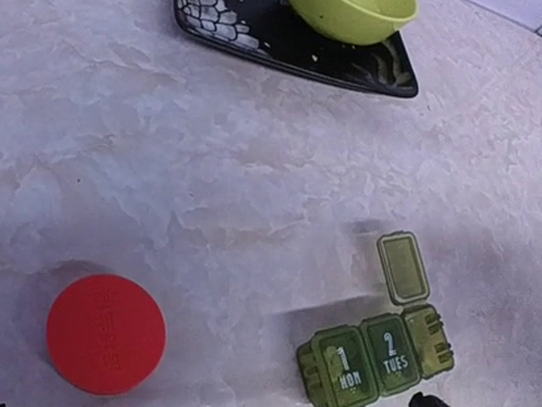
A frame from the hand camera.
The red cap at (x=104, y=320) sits 19 cm from the camera.
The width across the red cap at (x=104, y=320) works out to 5 cm.
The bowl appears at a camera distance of 29 cm.
